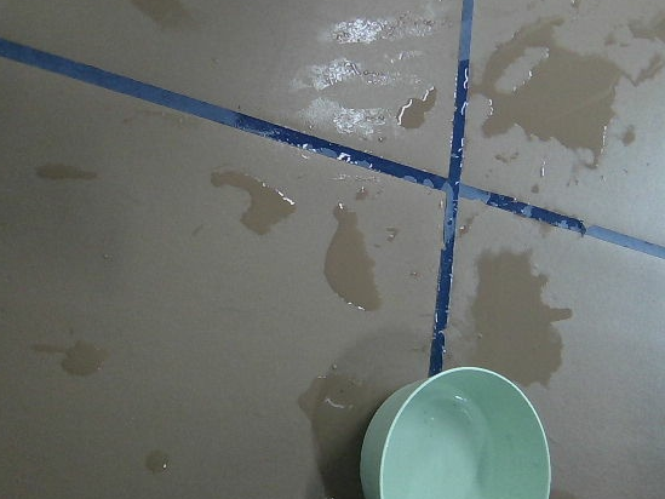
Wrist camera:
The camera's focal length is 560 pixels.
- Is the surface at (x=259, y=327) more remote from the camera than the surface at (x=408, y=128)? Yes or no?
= No.
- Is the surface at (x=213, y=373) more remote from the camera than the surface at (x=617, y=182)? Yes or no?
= No.
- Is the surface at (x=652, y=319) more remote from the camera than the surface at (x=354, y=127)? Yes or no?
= Yes.
